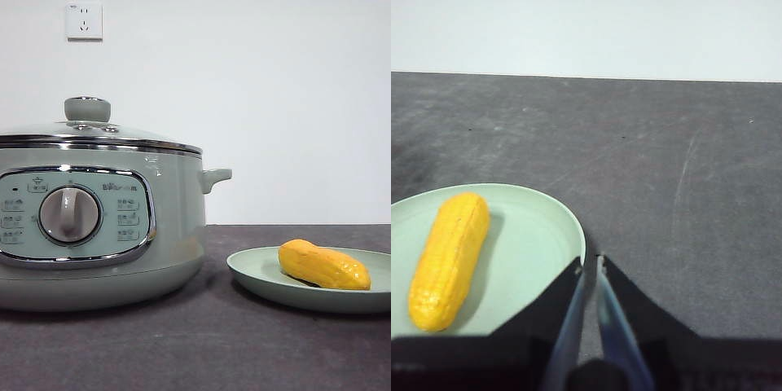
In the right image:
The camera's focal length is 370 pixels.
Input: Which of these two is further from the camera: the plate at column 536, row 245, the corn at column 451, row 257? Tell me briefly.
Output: That would be the plate.
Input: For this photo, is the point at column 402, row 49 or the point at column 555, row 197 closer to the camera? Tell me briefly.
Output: The point at column 555, row 197, by the look of it.
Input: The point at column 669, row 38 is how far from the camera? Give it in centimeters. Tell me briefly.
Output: That's 69.9cm.
